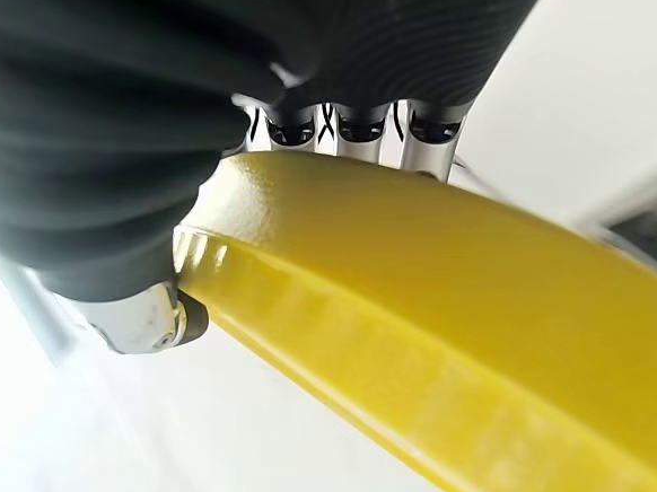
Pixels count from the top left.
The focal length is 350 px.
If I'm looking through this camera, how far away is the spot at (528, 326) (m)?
Somewhere near 0.071 m.
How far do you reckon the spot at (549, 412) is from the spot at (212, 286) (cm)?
Roughly 7.9 cm.
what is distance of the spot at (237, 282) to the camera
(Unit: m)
Maybe 0.089 m.
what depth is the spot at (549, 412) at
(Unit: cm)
Roughly 6.6 cm.
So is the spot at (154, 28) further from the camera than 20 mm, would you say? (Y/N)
Y.
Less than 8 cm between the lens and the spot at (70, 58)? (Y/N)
Y.
